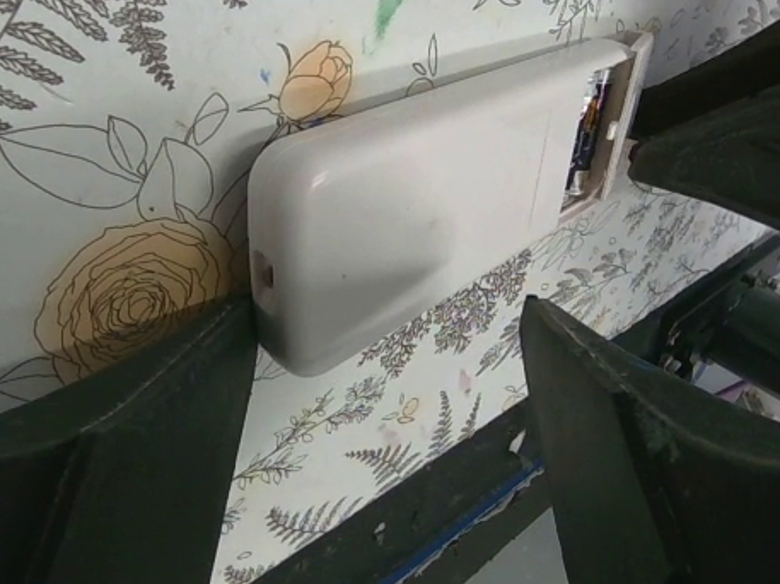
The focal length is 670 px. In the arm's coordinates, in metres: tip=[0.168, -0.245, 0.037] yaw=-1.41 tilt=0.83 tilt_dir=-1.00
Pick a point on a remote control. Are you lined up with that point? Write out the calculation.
Remote control: at (407, 216)
Going straight down, the gripper lands at: (381, 307)
Gap right in the picture ≈ 0.008 m
Gap up in the picture ≈ 0.020 m
Picture right, in the arm's axes = (cos(yaw), sin(yaw)) = (cos(-1.41), sin(-1.41)) = (0.160, -0.987)
Picture up, in the arm's axes = (-sin(yaw), cos(yaw)) = (0.987, 0.160)
Move = gap right × picture right + gap up × picture up = 0.008 × (0.160, -0.987) + 0.020 × (0.987, 0.160) = (0.021, -0.005) m
New position = tip + move = (0.168, -0.245) + (0.021, -0.005) = (0.189, -0.250) m
Length of the move = √(0.021² + (-0.005)²) = 0.022 m
Lined up (within 0.02 m)? 0.022 ≥ 0.02, so no
